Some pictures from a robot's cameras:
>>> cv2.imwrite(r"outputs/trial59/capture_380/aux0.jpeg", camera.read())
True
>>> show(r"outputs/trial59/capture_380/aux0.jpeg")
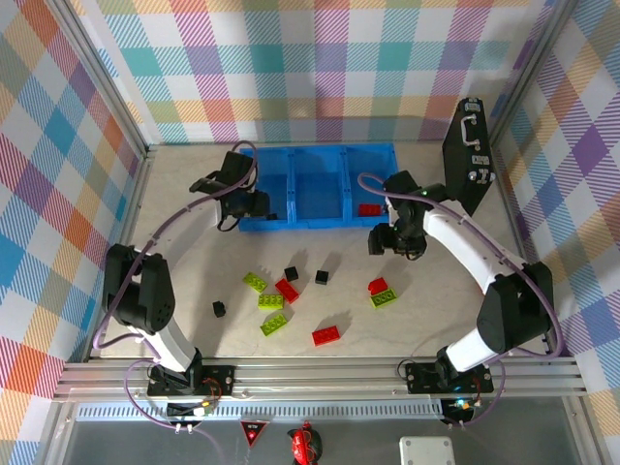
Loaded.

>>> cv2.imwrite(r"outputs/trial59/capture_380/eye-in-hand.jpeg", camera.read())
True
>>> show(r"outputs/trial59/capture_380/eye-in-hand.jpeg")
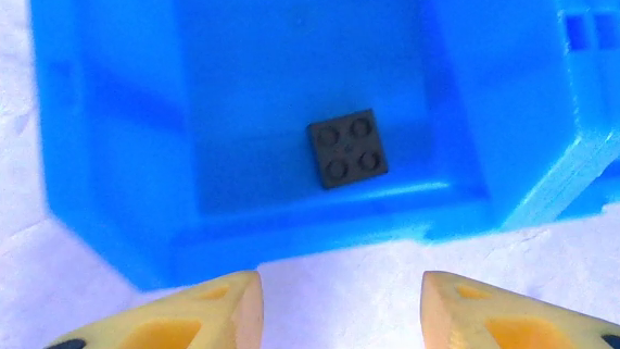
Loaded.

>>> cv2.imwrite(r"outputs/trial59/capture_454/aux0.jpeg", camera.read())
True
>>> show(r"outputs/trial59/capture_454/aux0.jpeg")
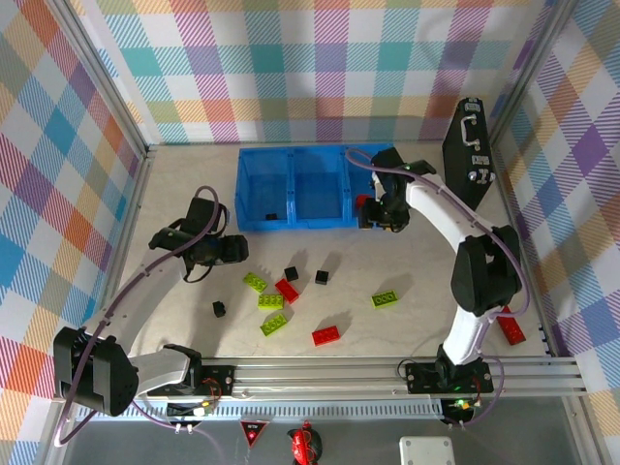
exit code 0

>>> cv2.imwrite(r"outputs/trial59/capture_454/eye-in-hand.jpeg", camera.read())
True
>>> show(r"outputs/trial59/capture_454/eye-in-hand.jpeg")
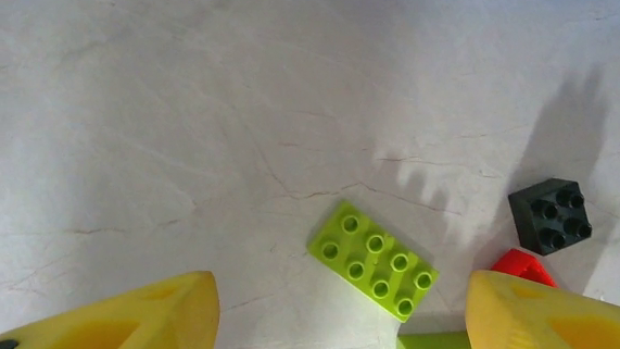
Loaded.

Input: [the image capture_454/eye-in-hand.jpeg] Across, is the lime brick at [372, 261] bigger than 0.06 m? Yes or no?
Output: No
